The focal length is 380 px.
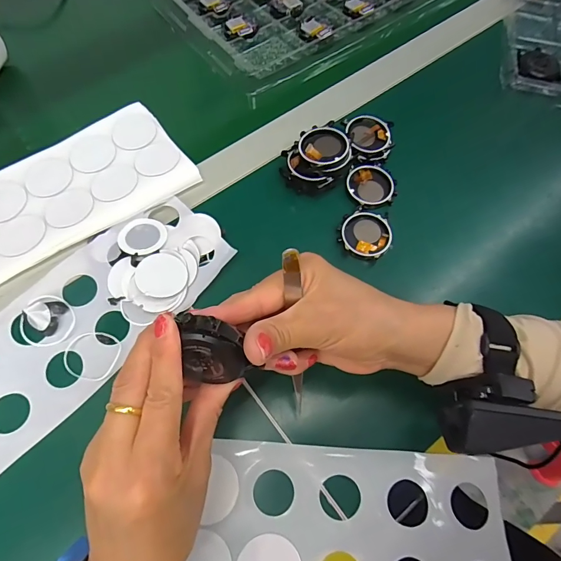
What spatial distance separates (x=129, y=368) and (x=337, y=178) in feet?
0.818

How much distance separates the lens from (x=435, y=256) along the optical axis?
726 millimetres

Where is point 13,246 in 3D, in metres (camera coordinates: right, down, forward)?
(-0.233, -0.030, 0.335)

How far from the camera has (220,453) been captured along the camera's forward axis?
27.3cm

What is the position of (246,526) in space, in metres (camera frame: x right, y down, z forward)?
(-0.023, 0.168, 0.261)

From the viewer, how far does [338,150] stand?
0.340 m

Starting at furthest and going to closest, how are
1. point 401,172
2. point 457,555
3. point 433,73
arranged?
point 401,172 > point 433,73 > point 457,555

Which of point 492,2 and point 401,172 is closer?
point 492,2

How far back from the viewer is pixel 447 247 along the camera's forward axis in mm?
703

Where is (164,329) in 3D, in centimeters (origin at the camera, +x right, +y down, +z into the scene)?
(-5.8, 2.4, 19.1)

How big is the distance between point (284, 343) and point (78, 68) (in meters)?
0.471

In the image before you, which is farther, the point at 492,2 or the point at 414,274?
the point at 414,274

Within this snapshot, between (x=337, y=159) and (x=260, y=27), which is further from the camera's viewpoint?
(x=260, y=27)

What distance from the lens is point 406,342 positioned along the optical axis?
224 mm

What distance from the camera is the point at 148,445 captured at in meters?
0.171

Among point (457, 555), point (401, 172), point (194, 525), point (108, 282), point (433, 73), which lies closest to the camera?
point (194, 525)

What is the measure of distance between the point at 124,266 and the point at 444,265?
1.923 ft

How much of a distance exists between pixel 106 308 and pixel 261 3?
427 mm

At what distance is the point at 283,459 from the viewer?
27.6cm

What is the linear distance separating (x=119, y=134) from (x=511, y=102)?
48.2 centimetres

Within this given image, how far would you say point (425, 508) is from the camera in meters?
0.265

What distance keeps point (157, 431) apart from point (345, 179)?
11.01 inches

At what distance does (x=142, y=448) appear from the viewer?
17.1cm
